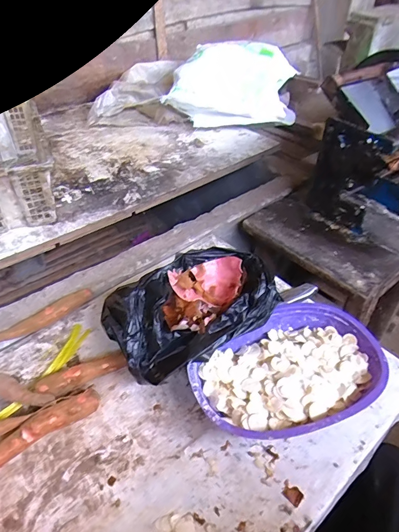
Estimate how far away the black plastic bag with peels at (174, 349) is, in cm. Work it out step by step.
Endpoints: (119, 349), (266, 266)
True size ≈ 29.5 cm
Size in pixels = √((266 − 119)² + (349 − 266)²) = 169 px
Focal length ≈ 380 px
Distance from the camera = focal length × true size ÷ size in pixels = 380 × 29.5 ÷ 169 = 66.3 cm
